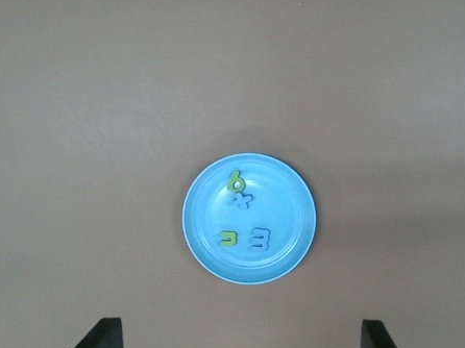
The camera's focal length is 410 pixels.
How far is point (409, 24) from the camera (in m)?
0.592
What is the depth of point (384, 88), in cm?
60.3
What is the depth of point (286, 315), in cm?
64.8
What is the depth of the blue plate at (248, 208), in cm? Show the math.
Actual span ≈ 19.9 cm
Edges: (182, 218), (315, 218)
Apparent span = 315 − 182 = 133 px
Depth = focal length × actual span ÷ apparent span = 410 × 19.9 ÷ 133 = 61.3 cm
